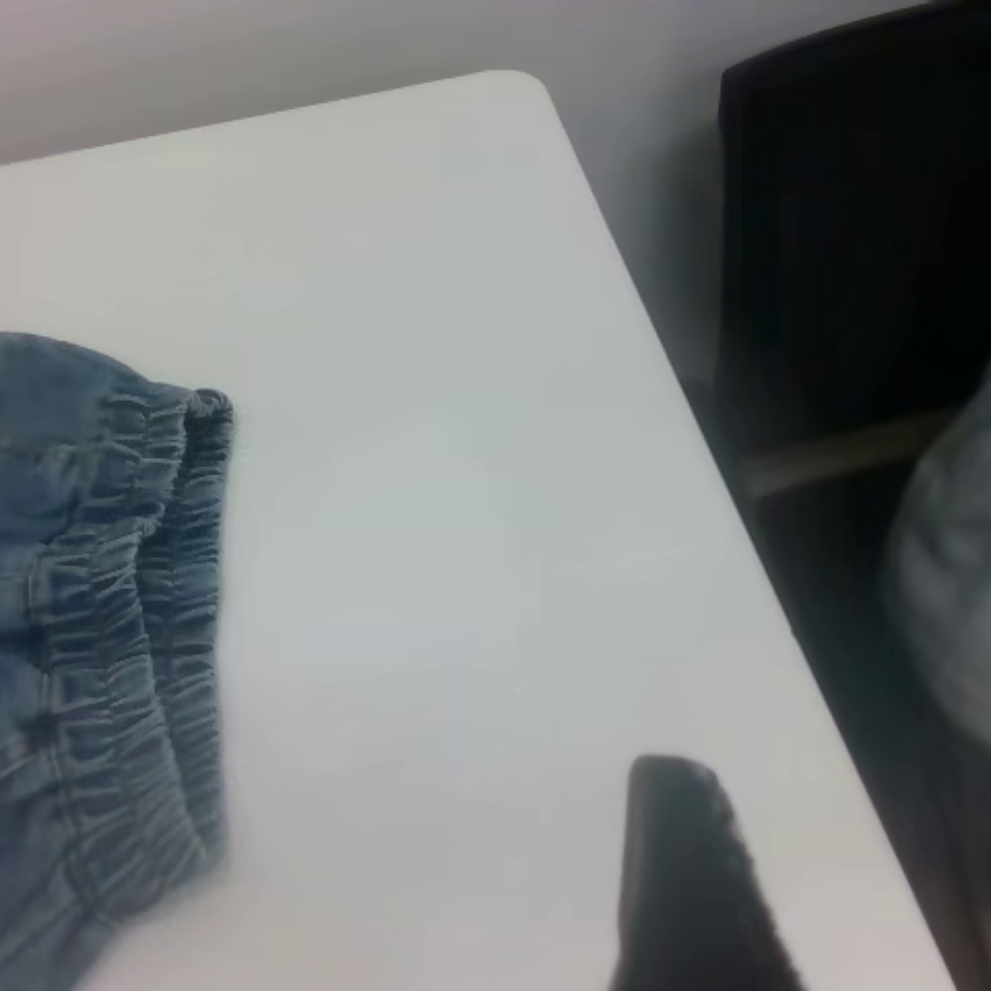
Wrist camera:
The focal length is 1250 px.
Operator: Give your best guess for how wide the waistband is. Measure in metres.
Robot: 0.062 m.
